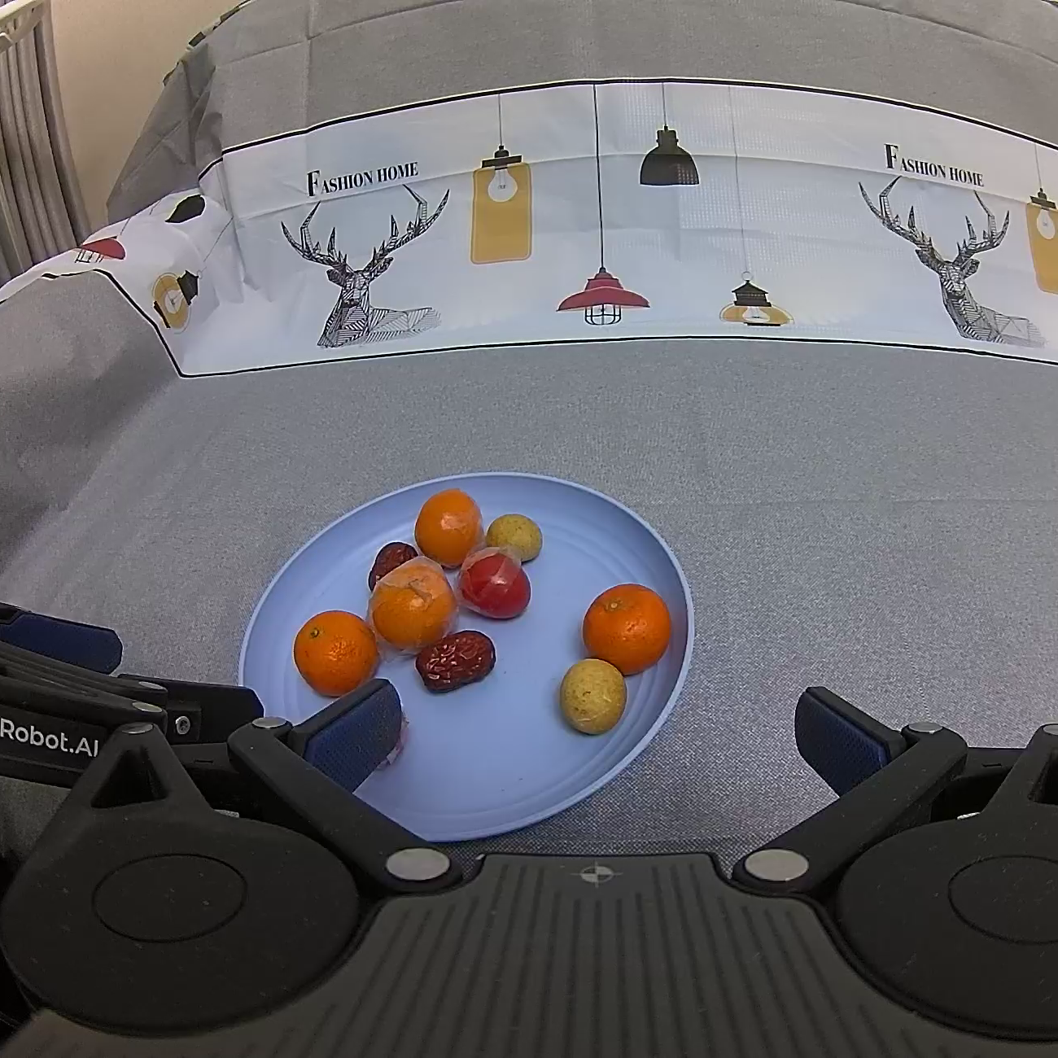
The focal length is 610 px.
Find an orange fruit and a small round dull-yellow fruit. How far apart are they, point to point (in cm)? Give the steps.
Orange fruit: pixel (334, 648), depth ≈ 23.3 cm
Small round dull-yellow fruit: pixel (592, 692), depth ≈ 22.1 cm
Gap across the image ≈ 10.7 cm
Depth gap = 23.3 - 22.1 = 1.2 cm
Straight-line distance = sqrt(gap across the image^2 + depth gap^2) = sqrt(10.7^2 + 1.2^2) = 10.8 cm
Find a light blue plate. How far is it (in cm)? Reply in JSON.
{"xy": [488, 762], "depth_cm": 22.4}
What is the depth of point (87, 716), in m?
0.095
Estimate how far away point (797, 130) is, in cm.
49.0
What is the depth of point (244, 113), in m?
0.469
